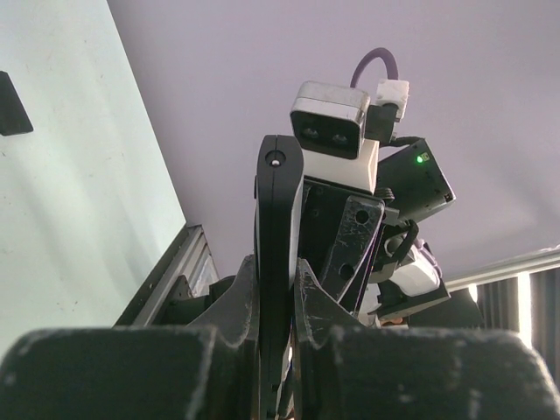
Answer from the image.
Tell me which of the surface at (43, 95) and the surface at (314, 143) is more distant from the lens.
the surface at (43, 95)
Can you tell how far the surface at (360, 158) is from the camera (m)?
0.219m
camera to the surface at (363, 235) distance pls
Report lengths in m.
0.201m
